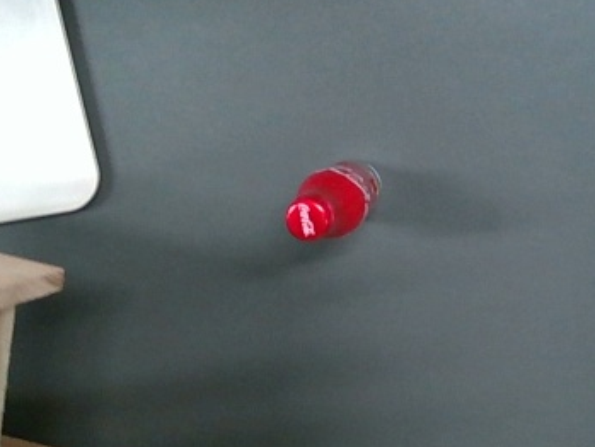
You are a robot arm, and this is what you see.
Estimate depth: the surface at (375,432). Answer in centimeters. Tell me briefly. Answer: The distance from the camera to the surface at (375,432) is 62.9 centimeters.
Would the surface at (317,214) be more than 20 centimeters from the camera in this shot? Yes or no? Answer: yes
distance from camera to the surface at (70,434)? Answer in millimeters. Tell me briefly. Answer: In camera coordinates, the surface at (70,434) has a depth of 700 millimeters.
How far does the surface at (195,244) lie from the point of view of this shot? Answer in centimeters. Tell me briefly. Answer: In this image, the depth of the surface at (195,244) is roughly 63.9 centimeters.
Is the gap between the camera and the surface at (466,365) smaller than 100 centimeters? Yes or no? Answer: yes
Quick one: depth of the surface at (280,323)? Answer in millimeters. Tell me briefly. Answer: The estimated depth of the surface at (280,323) from the camera is 633 millimeters.
